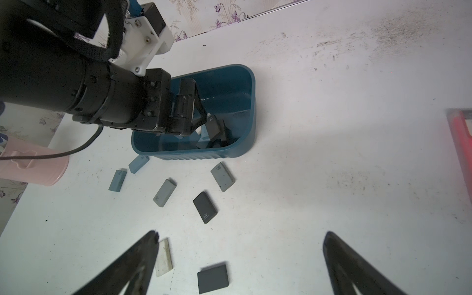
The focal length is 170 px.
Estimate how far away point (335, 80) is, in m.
0.310
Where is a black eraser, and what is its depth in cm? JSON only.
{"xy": [202, 202], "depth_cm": 28.9}
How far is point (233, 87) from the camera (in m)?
0.350
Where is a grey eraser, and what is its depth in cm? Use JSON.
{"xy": [168, 187], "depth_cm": 32.4}
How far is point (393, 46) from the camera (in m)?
0.299
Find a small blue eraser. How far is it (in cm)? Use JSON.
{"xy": [118, 178], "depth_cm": 37.2}
